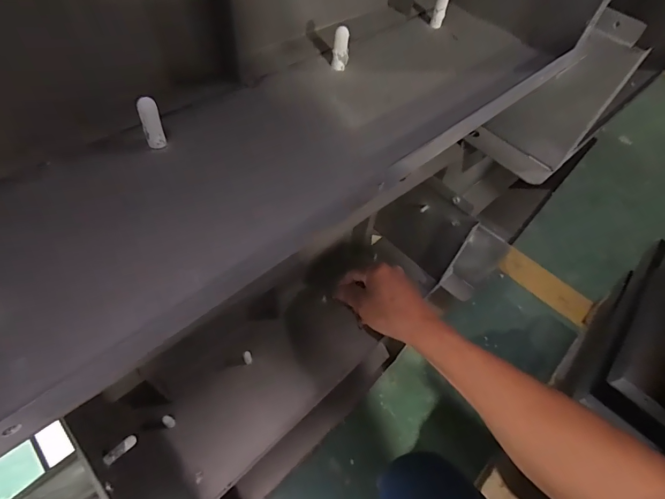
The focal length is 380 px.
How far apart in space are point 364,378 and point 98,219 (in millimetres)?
677

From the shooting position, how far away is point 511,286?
3.457ft

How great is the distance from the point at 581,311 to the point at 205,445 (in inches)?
40.43

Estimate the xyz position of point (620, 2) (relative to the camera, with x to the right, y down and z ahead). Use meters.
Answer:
(0.428, -0.367, 0.566)

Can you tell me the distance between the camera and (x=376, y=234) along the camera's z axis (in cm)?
56.6

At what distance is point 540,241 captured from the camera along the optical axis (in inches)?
49.75

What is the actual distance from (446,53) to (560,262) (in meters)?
1.197

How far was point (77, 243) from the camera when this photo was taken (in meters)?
0.159

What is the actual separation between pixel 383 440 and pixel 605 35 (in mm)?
768

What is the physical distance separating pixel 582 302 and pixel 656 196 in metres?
0.490

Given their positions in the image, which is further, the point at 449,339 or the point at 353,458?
the point at 353,458

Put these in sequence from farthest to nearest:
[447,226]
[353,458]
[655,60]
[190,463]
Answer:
[353,458] → [655,60] → [447,226] → [190,463]

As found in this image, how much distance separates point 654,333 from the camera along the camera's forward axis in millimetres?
498

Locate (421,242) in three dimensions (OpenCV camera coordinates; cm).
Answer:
(12.0, -1.0, 51.5)

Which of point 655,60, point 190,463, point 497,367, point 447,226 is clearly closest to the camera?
point 497,367

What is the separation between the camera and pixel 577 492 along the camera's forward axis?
0.288 metres

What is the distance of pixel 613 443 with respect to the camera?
0.928ft

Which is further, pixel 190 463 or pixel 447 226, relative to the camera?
pixel 447 226

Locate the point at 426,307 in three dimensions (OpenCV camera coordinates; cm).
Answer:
(9.7, 6.0, 39.3)

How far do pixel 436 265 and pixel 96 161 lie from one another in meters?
0.417

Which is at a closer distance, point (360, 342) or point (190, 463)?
point (190, 463)

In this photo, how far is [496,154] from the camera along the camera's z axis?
45.7 cm

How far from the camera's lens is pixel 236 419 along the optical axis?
0.422 m
